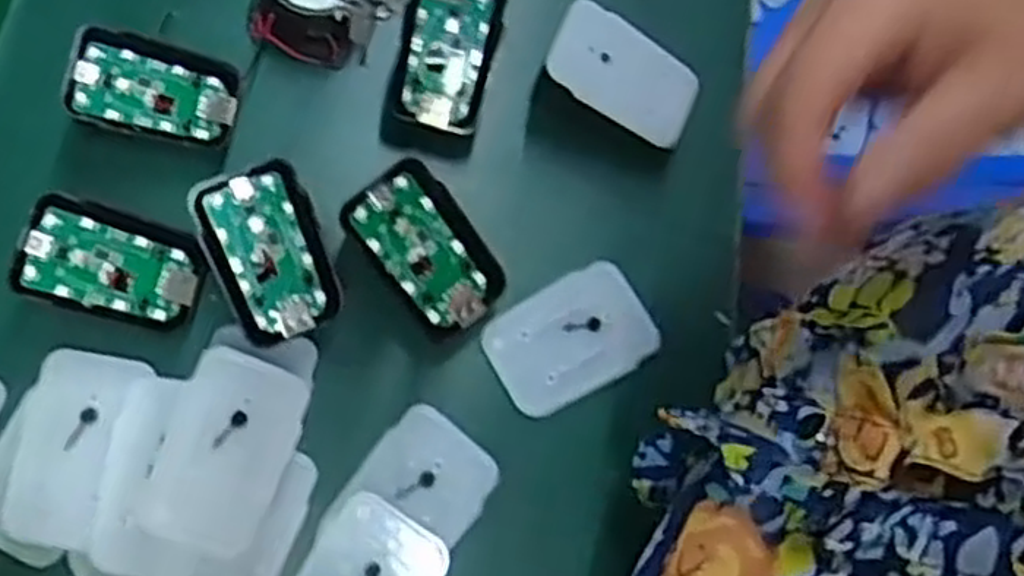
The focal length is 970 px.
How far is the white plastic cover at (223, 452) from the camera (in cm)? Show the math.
Edges: (265, 360), (187, 550)
Real span ≈ 7.7 cm
Span in the image = sqrt((265 - 187)^2 + (550 - 360)^2) = 205 px
Depth = focal length * real span / span in the image = 970 * 7.7 / 205 = 36.4 cm
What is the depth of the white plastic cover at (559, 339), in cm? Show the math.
Edges: (498, 380), (639, 298)
Real span ≈ 7.0 cm
Span in the image = sqrt((639 - 498)^2 + (380 - 298)^2) = 163 px
Depth = focal length * real span / span in the image = 970 * 7.0 / 163 = 41.7 cm
